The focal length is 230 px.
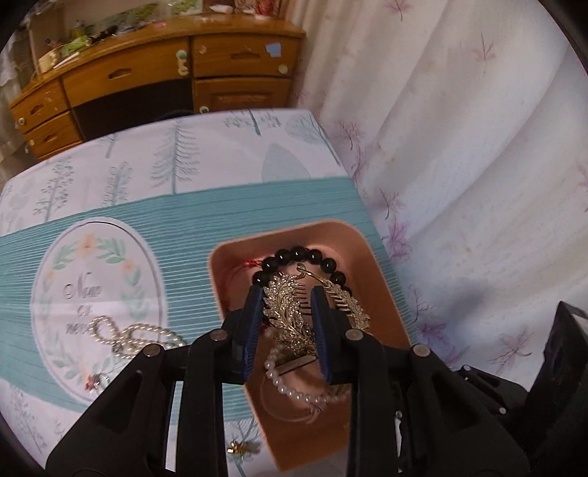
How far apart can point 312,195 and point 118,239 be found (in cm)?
22.2

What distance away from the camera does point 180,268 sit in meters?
0.189

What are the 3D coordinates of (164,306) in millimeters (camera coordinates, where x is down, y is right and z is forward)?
(67, -109, 170)

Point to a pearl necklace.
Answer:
[129,336]

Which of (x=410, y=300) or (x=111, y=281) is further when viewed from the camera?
(x=410, y=300)

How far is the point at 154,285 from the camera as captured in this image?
17.6 centimetres

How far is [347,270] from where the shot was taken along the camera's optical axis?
213 millimetres

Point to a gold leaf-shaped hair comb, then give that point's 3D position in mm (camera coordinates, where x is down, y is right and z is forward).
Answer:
(290, 312), at (60, 2, 159)

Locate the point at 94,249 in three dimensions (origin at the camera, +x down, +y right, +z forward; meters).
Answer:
(0.020, -0.207, 0.174)

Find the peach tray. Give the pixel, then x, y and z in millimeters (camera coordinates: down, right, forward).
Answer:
(382,294), at (53, 79, 171)

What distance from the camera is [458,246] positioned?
0.235 m

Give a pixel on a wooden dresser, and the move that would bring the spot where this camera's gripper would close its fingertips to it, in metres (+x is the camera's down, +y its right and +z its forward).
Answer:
(184, 73), offset (-0.538, -0.332, 0.405)

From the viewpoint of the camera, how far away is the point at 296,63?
60.8cm

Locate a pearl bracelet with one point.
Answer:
(293,392)

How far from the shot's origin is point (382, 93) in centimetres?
35.5

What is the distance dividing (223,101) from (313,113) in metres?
0.344

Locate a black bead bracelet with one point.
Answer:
(294, 255)

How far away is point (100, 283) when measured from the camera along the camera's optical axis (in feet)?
0.530

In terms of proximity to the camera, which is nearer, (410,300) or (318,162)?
(318,162)

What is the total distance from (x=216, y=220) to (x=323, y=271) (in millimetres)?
117

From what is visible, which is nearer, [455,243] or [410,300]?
[455,243]

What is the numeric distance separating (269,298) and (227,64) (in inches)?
28.46

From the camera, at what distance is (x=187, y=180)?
0.237 meters
